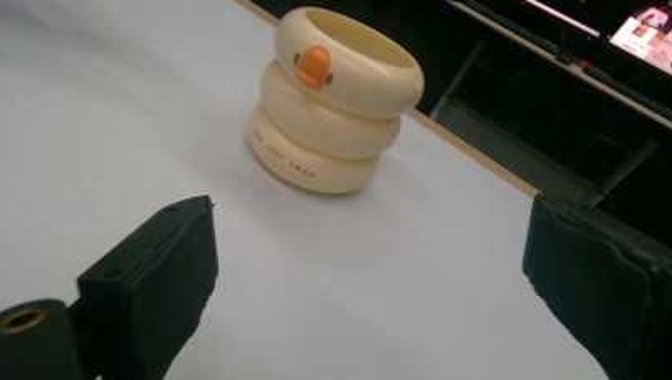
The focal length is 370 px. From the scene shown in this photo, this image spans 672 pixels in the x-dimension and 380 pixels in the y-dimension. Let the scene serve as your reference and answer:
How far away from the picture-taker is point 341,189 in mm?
254

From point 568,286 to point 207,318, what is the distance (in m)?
0.141

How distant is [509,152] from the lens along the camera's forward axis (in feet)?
5.547

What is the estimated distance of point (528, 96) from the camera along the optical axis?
165.8cm

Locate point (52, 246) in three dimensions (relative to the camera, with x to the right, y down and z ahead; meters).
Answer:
(-0.123, 0.024, 0.158)

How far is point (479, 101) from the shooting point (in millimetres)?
1746

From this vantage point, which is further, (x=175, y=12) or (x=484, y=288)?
(x=175, y=12)

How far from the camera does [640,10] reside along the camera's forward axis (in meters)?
1.270

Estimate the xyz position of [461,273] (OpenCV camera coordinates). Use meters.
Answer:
(0.090, 0.060, 0.261)

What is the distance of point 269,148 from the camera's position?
0.240 metres

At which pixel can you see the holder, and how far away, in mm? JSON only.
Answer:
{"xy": [336, 100], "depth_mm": 210}

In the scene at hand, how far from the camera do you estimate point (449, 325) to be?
0.721 ft

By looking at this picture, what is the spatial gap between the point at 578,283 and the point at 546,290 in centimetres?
1.1

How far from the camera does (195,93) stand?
0.296 meters

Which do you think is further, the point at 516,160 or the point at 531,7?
the point at 516,160

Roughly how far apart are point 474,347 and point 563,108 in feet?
5.688

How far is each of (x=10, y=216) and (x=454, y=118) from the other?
1774mm

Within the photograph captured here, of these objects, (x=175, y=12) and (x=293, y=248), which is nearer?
(x=293, y=248)
